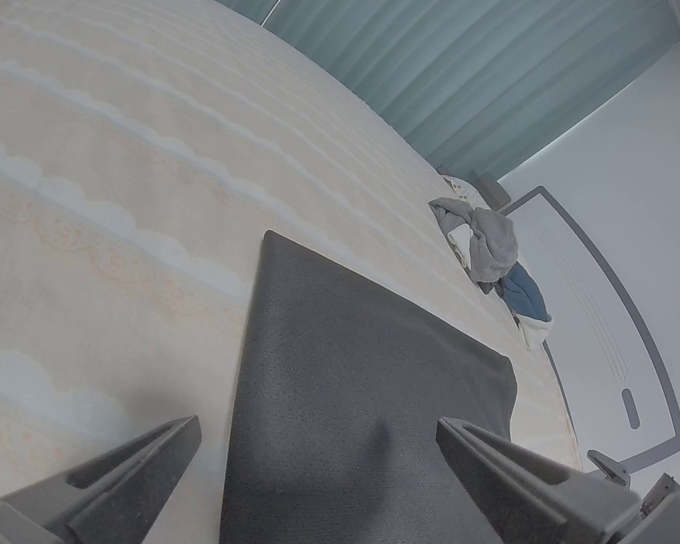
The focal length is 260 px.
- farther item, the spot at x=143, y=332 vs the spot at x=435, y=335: The spot at x=435, y=335.
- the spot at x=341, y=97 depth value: 70.0 centimetres.
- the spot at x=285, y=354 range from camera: 10.7 centimetres.
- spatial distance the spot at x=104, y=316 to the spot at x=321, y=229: 15.7 centimetres.
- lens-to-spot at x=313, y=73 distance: 68.9 centimetres.
